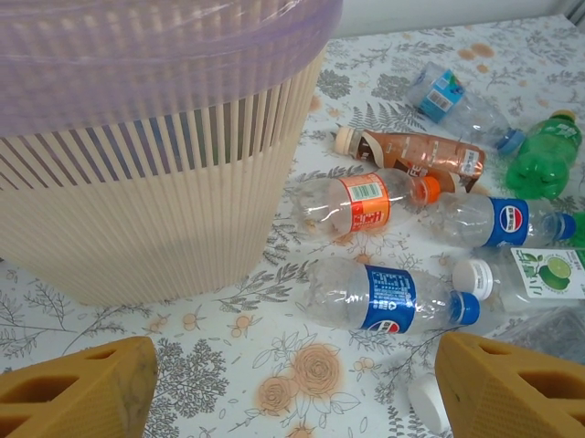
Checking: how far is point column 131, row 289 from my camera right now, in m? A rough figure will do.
It's about 0.28 m away.
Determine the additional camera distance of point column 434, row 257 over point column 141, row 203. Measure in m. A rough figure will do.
Estimated 0.22 m.
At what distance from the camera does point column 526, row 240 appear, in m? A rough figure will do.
Point column 526, row 240 sits about 0.37 m away.
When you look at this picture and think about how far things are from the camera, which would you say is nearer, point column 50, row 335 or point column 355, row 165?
Point column 50, row 335 is in front.
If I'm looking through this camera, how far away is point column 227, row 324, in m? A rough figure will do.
It's about 0.33 m away.
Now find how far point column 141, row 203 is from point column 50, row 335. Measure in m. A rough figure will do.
0.21 m
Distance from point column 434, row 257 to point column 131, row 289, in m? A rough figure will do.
Estimated: 0.30 m.
